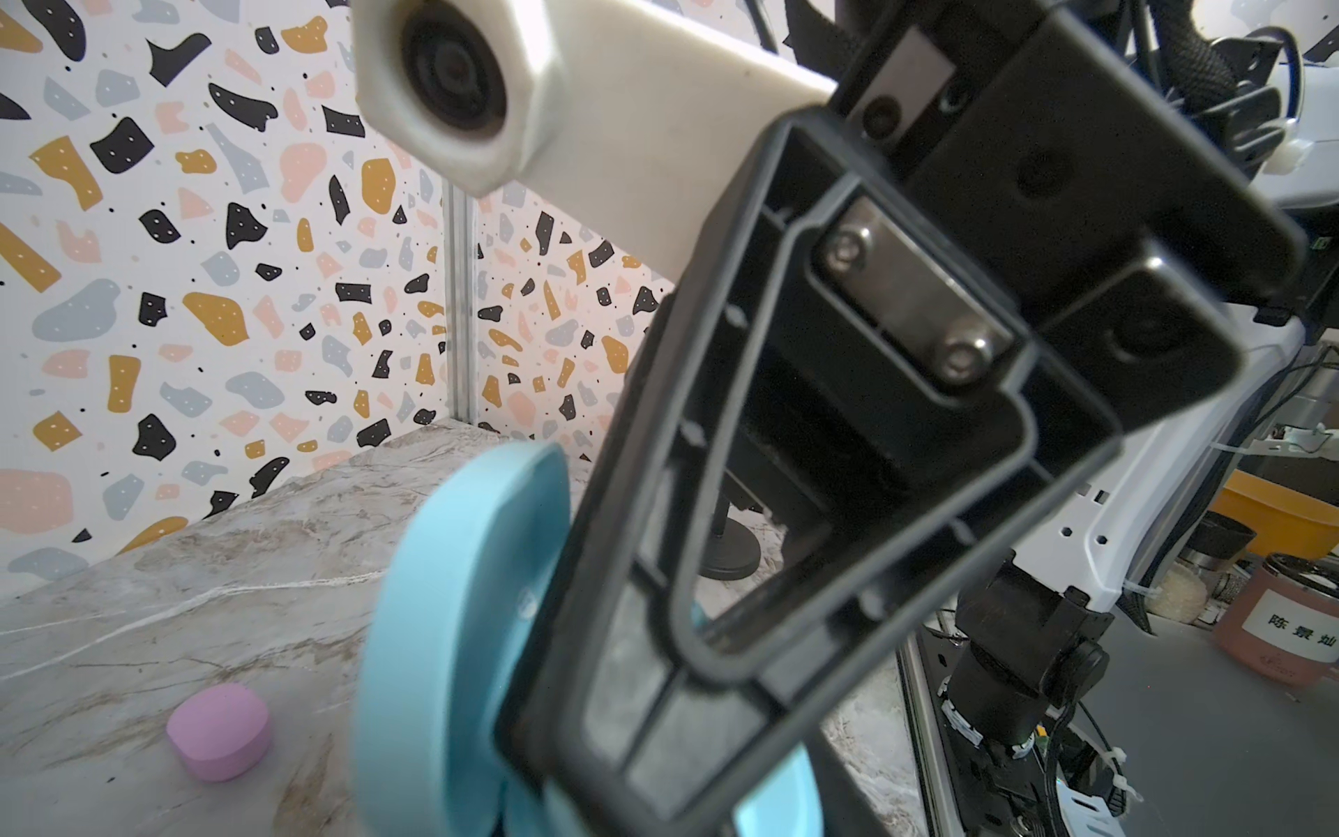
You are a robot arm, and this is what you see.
How far is the pebble-like pink case from where the picture was taken? In inches, please. Say it as you would aloud.
eleven inches
